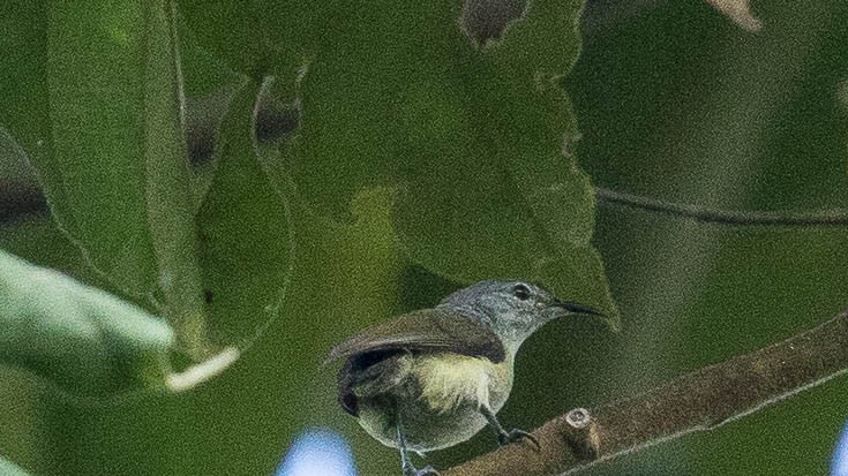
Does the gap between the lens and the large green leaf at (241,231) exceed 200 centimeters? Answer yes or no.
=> No
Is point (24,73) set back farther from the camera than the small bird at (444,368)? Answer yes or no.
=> No
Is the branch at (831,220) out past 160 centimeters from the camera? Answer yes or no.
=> No
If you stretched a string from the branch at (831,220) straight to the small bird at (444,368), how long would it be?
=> Approximately 14.4 centimeters
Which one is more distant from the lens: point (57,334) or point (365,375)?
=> Point (365,375)
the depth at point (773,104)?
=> Approximately 88.7 centimeters
